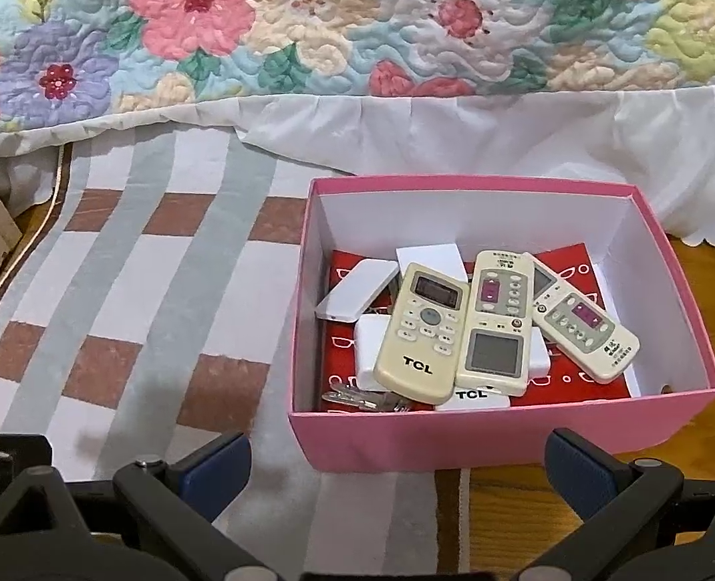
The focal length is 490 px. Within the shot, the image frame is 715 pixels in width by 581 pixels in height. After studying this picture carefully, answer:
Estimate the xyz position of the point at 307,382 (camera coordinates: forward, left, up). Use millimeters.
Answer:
(327, 33, -61)

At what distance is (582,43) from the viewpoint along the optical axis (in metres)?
0.356

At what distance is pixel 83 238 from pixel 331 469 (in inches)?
16.12

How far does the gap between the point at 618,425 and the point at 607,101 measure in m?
0.297

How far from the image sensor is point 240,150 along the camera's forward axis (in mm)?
563

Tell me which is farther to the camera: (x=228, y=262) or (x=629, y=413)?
(x=228, y=262)

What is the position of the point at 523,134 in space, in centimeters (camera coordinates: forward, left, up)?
(45.9, -16.2, 15.7)

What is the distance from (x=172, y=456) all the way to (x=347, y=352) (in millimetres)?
168

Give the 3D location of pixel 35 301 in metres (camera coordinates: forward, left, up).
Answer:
(0.483, 0.368, -0.007)

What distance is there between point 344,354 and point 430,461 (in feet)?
0.340

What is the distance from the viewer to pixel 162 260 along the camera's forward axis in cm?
50.0

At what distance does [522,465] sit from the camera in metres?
0.354

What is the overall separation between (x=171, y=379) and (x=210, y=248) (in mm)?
152

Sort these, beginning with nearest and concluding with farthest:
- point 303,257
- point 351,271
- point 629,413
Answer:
point 629,413, point 303,257, point 351,271

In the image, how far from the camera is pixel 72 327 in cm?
45.6

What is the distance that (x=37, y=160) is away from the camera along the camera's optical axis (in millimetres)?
558

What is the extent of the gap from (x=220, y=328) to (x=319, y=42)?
0.295 metres

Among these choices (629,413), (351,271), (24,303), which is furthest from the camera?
(24,303)

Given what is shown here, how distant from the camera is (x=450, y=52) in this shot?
0.400m

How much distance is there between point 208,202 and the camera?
1.802ft

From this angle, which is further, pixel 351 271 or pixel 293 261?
pixel 293 261

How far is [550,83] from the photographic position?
0.403m

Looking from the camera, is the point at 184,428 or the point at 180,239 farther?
the point at 180,239
